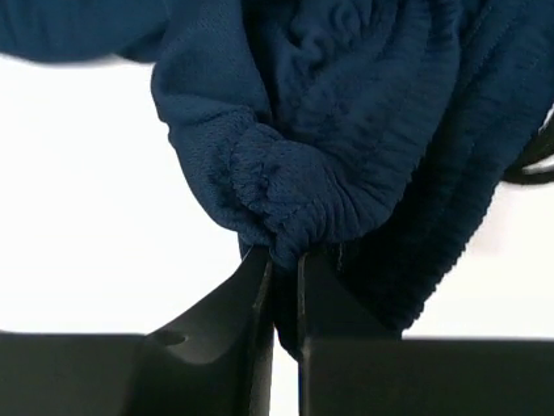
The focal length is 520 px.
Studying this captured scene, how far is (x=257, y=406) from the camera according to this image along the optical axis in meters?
0.070

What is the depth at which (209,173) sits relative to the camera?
0.153m

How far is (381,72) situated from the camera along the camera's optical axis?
0.183 metres

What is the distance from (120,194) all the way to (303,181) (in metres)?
0.248

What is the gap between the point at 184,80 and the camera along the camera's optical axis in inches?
6.70

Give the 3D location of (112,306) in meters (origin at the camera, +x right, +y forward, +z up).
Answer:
(-0.125, 0.404, -0.075)

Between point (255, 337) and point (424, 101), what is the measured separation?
0.129 metres

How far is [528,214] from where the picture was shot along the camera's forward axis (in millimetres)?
271

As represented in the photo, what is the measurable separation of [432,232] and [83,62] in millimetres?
246

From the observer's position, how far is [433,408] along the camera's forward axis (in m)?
0.031

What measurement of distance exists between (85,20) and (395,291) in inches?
9.30

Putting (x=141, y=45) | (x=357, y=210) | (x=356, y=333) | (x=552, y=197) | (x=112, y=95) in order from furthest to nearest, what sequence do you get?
(x=112, y=95)
(x=141, y=45)
(x=552, y=197)
(x=357, y=210)
(x=356, y=333)

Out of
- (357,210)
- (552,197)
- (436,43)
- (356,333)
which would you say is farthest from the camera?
(552,197)

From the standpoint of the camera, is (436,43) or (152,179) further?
(152,179)

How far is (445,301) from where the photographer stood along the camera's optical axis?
306mm

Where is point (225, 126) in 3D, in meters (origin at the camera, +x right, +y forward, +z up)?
(-0.016, 0.158, 0.025)

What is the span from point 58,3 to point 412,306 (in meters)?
0.262

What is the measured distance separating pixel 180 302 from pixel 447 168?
9.36 inches

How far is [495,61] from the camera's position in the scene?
0.208 metres

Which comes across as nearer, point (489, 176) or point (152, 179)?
point (489, 176)

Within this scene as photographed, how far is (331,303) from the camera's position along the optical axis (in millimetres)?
93

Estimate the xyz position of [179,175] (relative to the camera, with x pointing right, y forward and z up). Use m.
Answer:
(-0.063, 0.338, 0.022)
